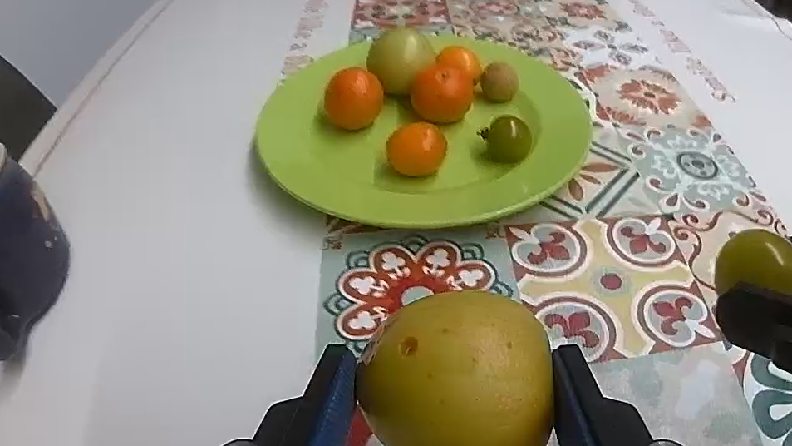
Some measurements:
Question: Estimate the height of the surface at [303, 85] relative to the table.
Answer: 0.020 meters.

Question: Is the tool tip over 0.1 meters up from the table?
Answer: No.

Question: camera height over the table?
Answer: 0.205 meters.

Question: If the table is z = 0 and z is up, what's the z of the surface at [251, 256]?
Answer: 0.000 meters.

